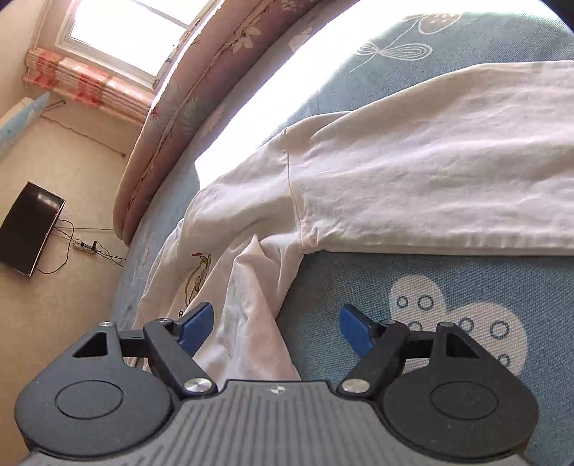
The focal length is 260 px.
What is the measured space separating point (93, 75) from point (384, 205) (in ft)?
9.30

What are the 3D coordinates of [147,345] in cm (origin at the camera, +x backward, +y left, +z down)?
(-8.1, 4.6, 3.4)

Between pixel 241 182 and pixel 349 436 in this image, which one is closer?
pixel 349 436

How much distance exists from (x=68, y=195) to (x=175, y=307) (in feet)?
7.26

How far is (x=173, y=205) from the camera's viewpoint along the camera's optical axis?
694mm

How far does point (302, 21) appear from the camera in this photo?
503mm

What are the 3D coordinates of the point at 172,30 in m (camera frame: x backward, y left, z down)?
(-1.693, 0.968, -1.979)

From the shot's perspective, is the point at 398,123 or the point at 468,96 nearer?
the point at 468,96

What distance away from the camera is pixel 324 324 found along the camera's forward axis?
17.1 centimetres

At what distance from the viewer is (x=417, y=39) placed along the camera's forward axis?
0.18 metres

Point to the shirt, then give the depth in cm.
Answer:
(251,308), 18.7 cm

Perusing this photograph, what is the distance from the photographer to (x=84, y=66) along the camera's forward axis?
159.8 centimetres

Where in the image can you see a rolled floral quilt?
(201,82)

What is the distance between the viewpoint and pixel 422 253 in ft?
0.44

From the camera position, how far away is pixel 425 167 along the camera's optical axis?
0.14 m

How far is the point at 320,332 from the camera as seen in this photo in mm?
171

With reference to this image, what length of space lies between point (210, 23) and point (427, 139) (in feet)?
2.73

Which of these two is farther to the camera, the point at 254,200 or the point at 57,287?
the point at 57,287

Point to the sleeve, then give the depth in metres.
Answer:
(431, 172), 0.135 metres

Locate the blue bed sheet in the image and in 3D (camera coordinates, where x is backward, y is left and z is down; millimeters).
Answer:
(448, 280), at (-115, -87, 17)

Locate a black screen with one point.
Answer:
[31,229]

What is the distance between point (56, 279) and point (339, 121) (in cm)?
214.2
